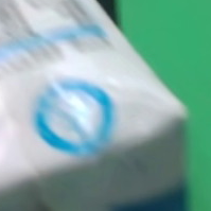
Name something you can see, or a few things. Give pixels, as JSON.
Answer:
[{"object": "carton", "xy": [46, 119]}]

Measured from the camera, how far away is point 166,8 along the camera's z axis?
1.540 ft

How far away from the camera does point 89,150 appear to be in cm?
11.2

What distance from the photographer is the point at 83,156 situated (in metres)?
0.111

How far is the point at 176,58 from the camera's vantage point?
457 mm
